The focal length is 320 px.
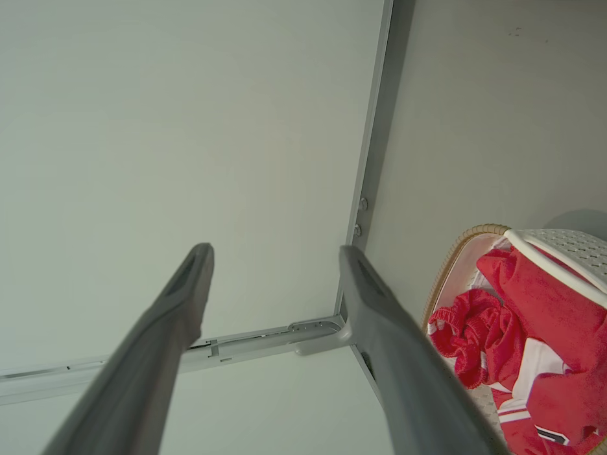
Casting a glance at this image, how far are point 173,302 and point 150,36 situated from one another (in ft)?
2.123

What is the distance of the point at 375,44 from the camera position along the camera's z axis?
0.685 metres

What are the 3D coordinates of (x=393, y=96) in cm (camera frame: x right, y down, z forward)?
(21.2, -31.3, 78.9)

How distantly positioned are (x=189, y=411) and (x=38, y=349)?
47.1 cm

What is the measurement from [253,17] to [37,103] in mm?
432

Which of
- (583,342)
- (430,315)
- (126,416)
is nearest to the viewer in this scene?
(126,416)

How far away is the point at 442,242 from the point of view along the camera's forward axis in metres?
0.694

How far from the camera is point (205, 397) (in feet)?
2.588

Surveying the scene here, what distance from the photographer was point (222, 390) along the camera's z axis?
810 millimetres

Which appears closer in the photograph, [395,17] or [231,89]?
[231,89]

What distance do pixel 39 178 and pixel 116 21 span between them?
1.120ft

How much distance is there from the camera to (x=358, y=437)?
760 mm

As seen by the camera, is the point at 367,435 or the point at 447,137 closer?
the point at 447,137

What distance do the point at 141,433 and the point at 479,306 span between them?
515 millimetres

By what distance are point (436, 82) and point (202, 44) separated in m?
0.459

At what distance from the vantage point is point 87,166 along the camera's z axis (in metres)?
0.604

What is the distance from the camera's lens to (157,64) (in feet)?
1.892

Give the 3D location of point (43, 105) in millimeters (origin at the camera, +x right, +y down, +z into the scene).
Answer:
(-475, -226, 524)

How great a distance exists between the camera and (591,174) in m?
0.425

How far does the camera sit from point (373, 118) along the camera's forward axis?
2.619ft

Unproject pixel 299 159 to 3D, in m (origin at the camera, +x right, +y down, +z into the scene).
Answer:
(-0.011, -0.162, 0.766)

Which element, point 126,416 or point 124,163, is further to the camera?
point 124,163

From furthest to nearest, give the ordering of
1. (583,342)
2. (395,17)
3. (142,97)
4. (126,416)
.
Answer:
(395,17)
(142,97)
(583,342)
(126,416)
